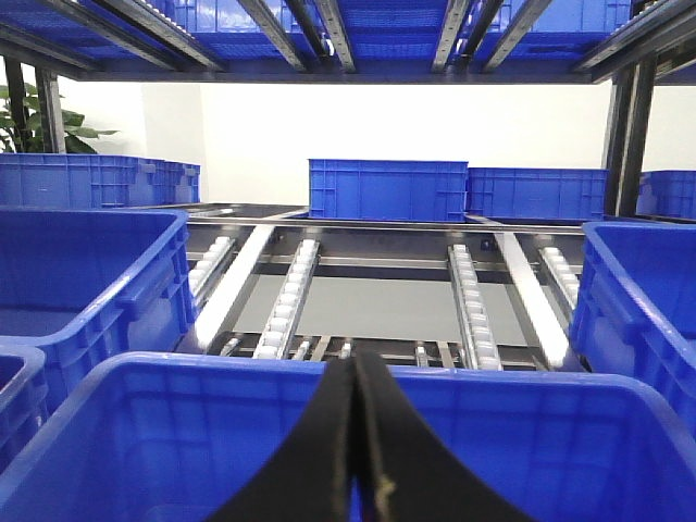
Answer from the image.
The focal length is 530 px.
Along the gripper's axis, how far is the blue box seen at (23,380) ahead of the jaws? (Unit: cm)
About 25.3 cm.

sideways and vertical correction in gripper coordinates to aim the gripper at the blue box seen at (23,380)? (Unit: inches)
9.9 in left, 6.7 in down.

